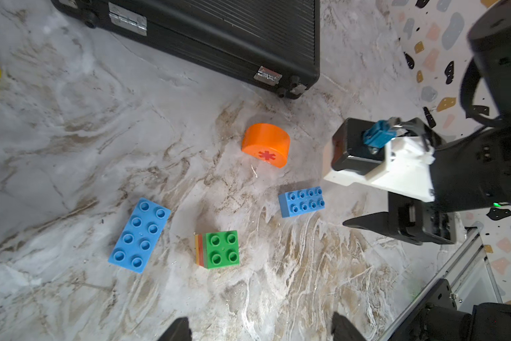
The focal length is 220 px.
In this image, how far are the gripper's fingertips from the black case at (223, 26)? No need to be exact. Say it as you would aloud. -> twenty-eight centimetres
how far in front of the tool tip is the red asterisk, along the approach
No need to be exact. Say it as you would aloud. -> twenty-four centimetres
